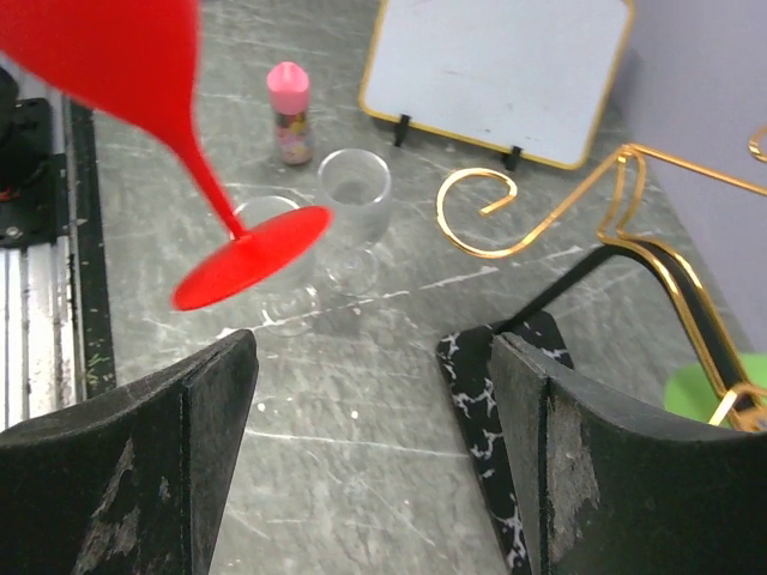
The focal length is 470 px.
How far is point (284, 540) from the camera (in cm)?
43.4
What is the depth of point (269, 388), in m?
0.48
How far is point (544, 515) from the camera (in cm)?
9.8
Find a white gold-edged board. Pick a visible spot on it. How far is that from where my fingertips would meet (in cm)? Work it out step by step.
Where the fingertips would meet: pixel (382, 337), depth ≈ 14.9 cm
White gold-edged board: pixel (503, 66), depth ≈ 58.2 cm
Forward = object depth - fingertip depth = 58.2 - 14.9 = 43.3 cm
Right of the fingertips ≈ 14.2 cm
Down from the fingertips ≈ -28.7 cm
Straight-line distance = sqrt(forward^2 + right^2 + down^2) = sqrt(43.3^2 + 14.2^2 + (-28.7)^2) = 53.9 cm
